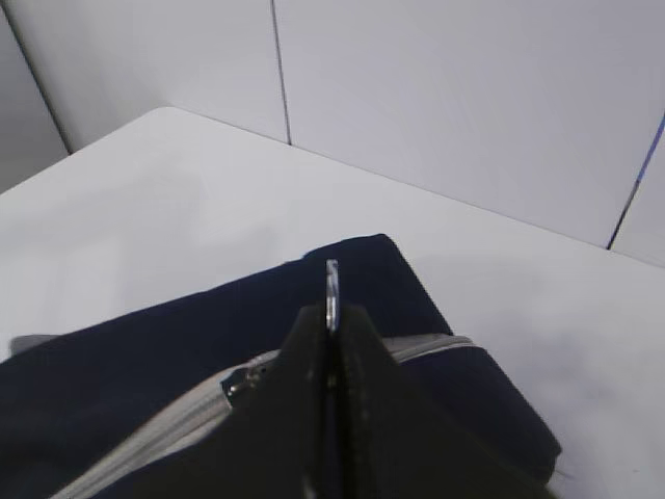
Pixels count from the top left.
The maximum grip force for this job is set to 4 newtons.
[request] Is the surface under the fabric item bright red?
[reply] No, the surface under it is white.
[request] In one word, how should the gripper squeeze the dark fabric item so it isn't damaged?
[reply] Gently
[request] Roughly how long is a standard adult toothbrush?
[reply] About 19 centimetres
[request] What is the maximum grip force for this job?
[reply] The maximum grip force is 4 newtons.
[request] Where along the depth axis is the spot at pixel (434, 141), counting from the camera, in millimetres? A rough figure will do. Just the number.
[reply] 562
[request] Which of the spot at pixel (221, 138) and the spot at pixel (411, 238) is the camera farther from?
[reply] spot at pixel (221, 138)
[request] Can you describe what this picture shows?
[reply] A dark gripper is held over a dark navy fabric item with a pale grey strip across it, lying on a white surface in front of a pale panelled wall.
